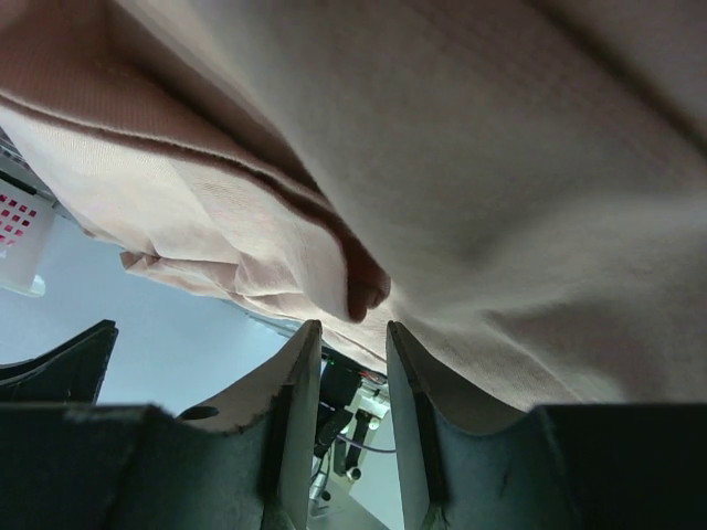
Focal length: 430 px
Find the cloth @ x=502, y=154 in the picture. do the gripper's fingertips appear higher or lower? lower
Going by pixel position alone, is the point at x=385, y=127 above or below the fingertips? above
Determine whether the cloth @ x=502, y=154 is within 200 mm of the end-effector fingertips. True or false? true
